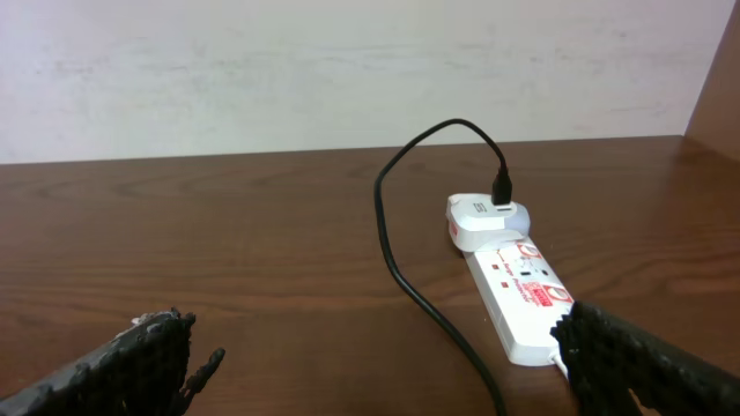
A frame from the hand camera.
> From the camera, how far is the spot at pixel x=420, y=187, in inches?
Roughly 20 inches from the viewpoint.
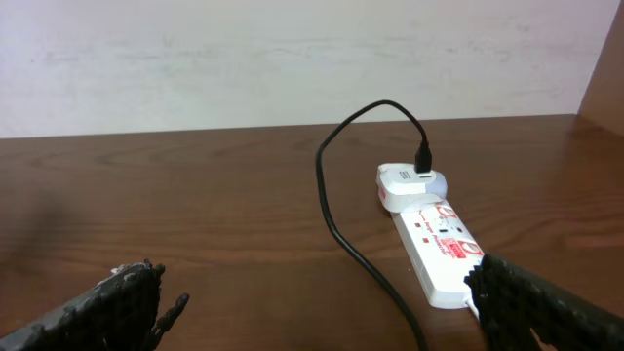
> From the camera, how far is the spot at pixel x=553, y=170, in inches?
Roughly 18 inches from the viewpoint.
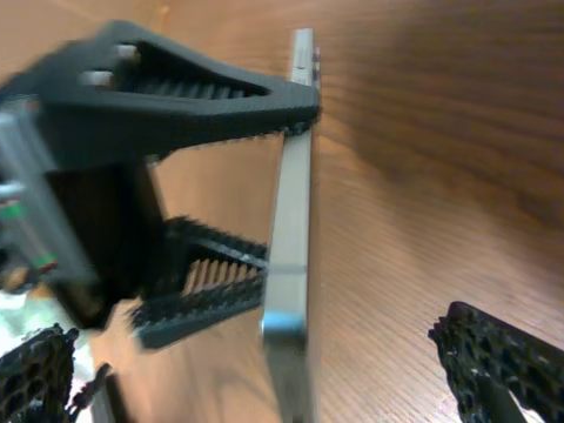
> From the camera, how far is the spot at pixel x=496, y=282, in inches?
Roughly 8 inches from the viewpoint.
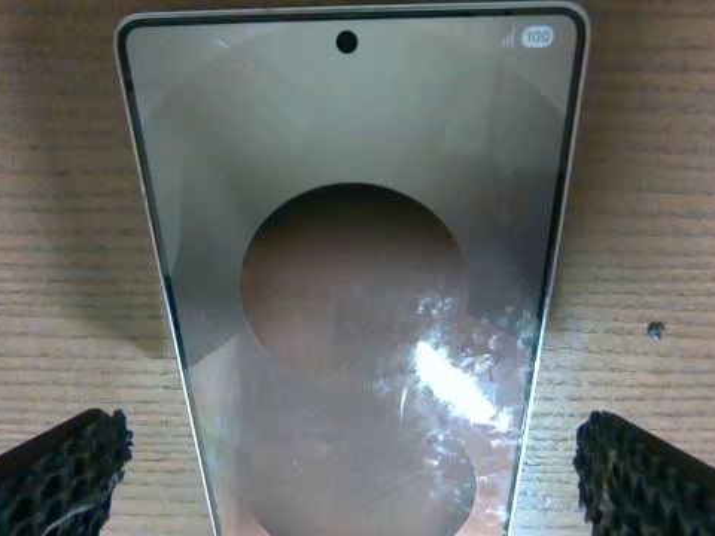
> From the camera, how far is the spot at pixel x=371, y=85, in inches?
Roughly 3 inches from the viewpoint.
